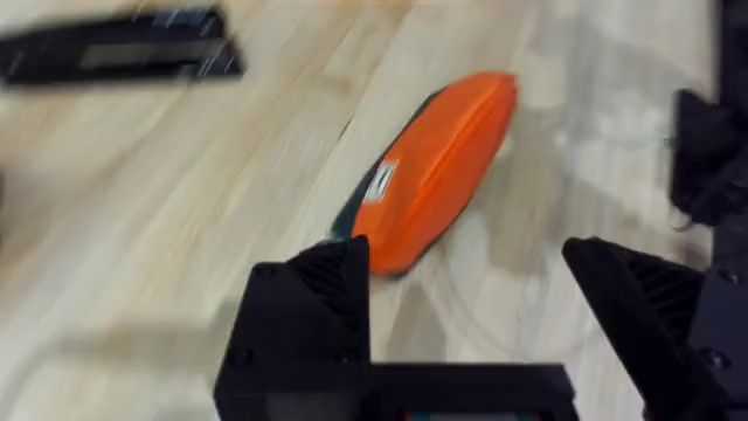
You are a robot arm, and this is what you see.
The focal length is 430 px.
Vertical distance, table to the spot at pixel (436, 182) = 9.1 centimetres
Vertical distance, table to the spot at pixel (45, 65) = 2.1 centimetres
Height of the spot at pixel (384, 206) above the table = 7.0 centimetres
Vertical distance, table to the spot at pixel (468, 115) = 9.5 centimetres
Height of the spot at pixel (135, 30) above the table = 5.5 centimetres
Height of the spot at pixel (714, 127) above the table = 4.8 centimetres
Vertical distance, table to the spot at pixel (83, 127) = 0.0 centimetres
